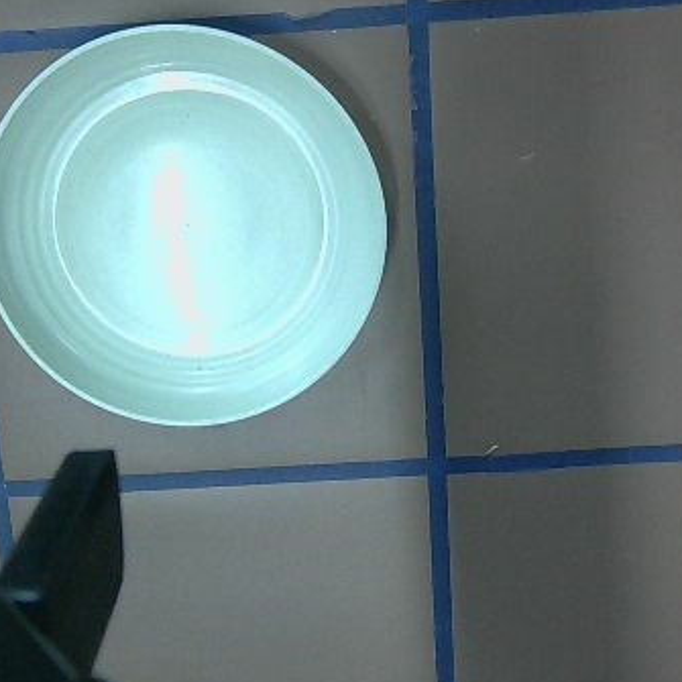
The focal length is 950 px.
What is the Euclidean distance from the gripper fingertips to the plate near (182, 218)? In mm, please. Roughly is fine. Return JSON.
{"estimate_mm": 330}
